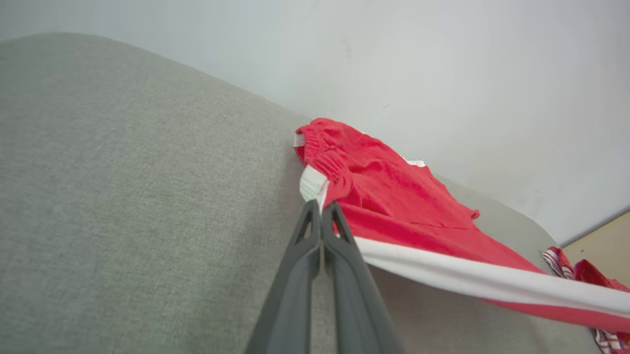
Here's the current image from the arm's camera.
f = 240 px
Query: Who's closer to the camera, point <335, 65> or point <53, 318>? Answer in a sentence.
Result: I'd say point <53, 318>.
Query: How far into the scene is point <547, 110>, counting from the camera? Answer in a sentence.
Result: I'd estimate 64.2 cm.
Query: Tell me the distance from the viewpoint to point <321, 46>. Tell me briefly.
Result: About 54.9 cm.
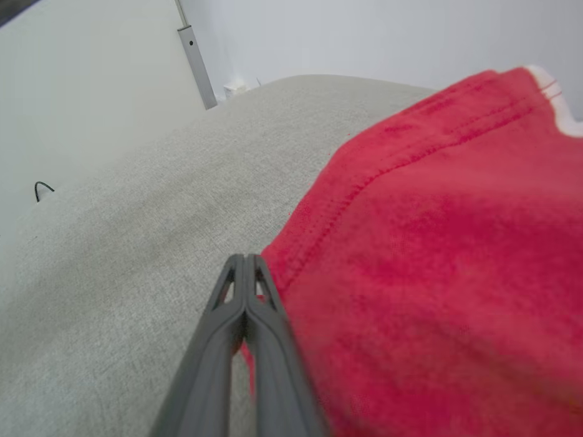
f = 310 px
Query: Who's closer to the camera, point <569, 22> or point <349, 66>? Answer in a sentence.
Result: I'd say point <569, 22>.
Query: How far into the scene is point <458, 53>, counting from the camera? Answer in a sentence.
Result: I'd estimate 55.7 cm.
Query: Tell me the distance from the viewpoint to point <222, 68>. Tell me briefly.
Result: About 107.2 cm.
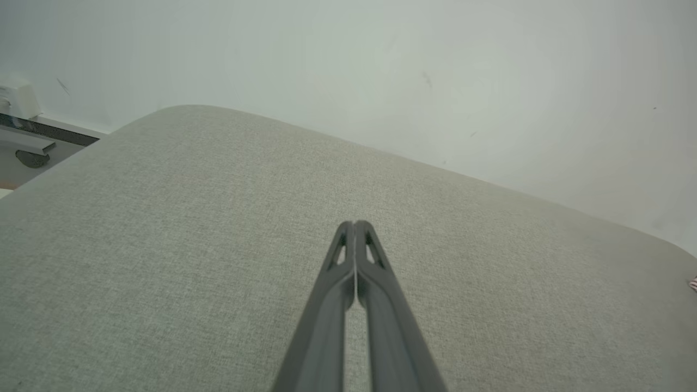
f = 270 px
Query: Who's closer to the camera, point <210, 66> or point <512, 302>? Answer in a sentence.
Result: I'd say point <512, 302>.
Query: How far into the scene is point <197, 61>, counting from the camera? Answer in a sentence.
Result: I'd estimate 60.9 cm.
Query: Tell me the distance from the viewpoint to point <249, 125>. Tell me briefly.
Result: About 38.6 cm.
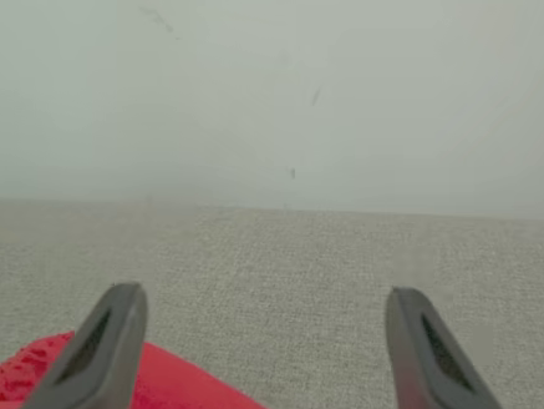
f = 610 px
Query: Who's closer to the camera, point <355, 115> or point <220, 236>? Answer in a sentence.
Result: I'd say point <220, 236>.
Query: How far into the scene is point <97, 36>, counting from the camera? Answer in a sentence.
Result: I'd estimate 65.6 cm.
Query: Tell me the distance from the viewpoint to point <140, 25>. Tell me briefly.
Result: About 64.1 cm.
